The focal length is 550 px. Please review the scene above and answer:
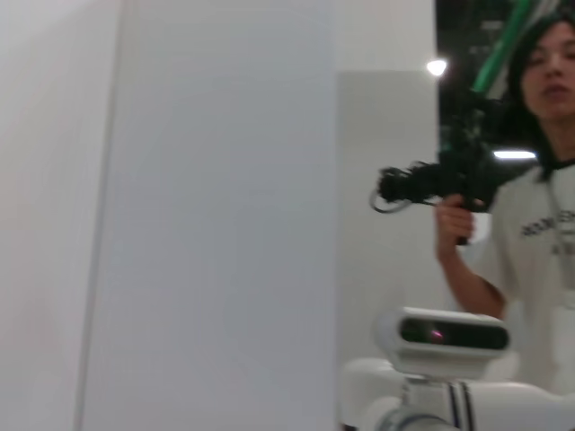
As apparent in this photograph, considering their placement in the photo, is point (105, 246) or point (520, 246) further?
point (520, 246)

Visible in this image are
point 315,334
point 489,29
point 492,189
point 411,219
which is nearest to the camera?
point 315,334

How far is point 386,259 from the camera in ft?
4.917

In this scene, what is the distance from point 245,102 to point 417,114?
832mm

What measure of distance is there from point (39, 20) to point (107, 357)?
19.15 inches

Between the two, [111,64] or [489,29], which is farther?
[489,29]

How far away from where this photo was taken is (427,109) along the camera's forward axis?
5.338 feet

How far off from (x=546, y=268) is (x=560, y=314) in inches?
3.70

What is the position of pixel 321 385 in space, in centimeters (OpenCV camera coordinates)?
(6.0, 25.3, 82.6)

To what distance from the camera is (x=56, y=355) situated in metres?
0.765

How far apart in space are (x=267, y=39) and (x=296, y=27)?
57 mm

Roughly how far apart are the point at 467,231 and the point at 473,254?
0.878 ft

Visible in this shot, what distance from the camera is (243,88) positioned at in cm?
94.9

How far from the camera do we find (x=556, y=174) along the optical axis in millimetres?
1093

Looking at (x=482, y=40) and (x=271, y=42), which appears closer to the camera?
(x=271, y=42)

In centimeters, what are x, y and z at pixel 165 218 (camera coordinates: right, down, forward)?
(-18.8, 0.2, 88.8)

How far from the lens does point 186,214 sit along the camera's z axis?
89.0 centimetres

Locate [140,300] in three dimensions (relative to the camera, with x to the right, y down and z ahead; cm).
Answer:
(-21.9, 12.9, 85.5)

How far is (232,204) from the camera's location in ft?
2.938

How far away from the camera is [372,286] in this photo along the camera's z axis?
148.6 cm

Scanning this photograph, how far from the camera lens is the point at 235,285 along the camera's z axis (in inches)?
33.90

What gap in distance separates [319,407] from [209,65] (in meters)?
0.594

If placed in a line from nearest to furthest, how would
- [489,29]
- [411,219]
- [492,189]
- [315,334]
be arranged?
[315,334]
[492,189]
[411,219]
[489,29]
